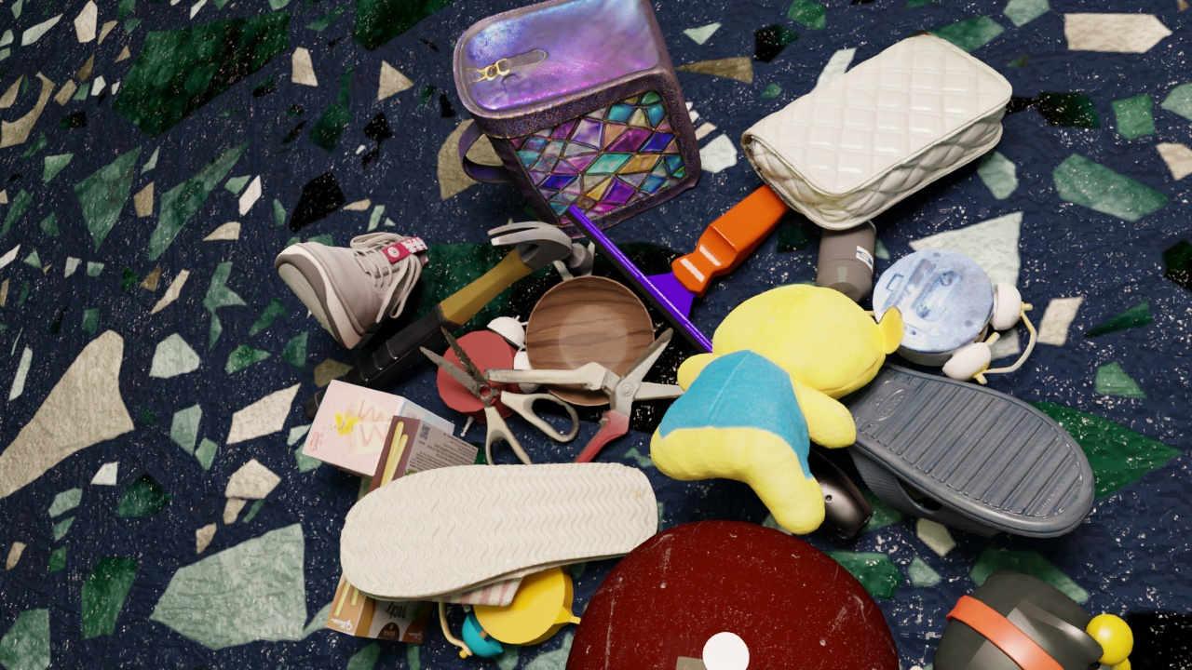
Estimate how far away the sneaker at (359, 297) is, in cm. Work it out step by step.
Edge pixels: (274, 262), (426, 262)
Real span parallel to the image plane: about 14.8 cm
Span in pixels = 426 - 274 = 152 px
Focal length: about 850 px
Distance = focal length * real span / span in pixels = 850 * 14.8 / 152 = 82.8 cm
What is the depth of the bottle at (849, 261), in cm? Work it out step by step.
Edge pixels: (860, 225), (859, 301)
Real span parallel to the image plane: about 6.5 cm
Span in pixels = sqrt((860 - 859)^2 + (301 - 225)^2) = 76 px
Distance = focal length * real span / span in pixels = 850 * 6.5 / 76 = 72.7 cm
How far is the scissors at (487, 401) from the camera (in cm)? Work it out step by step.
Edge pixels: (420, 347), (571, 440)
Real span parallel to the image plane: about 16.5 cm
Span in pixels = sqrt((571 - 420)^2 + (440 - 347)^2) = 177 px
Distance = focal length * real span / span in pixels = 850 * 16.5 / 177 = 79.2 cm
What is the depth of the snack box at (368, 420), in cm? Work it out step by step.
Edge pixels: (327, 387), (452, 434)
Real span parallel to the image plane: about 13.0 cm
Span in pixels = sqrt((452 - 327)^2 + (434 - 387)^2) = 134 px
Distance = focal length * real span / span in pixels = 850 * 13.0 / 134 = 82.5 cm
